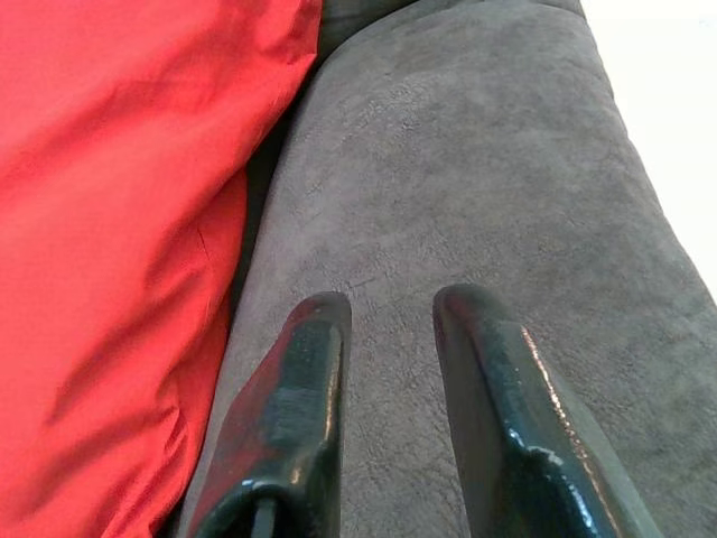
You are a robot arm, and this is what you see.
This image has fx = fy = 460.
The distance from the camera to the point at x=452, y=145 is 26 centimeters.
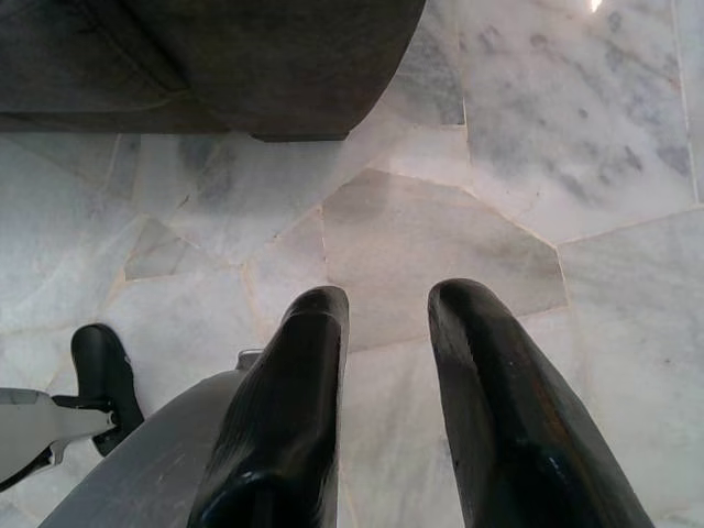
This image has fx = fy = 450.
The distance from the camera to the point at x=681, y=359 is 64 centimeters.
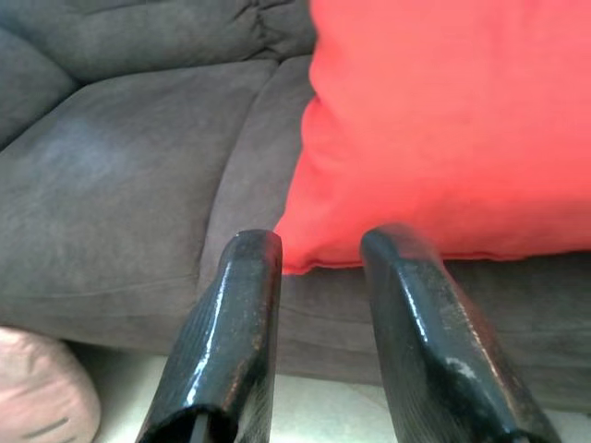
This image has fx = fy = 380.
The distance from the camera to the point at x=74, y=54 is 83 centimeters.
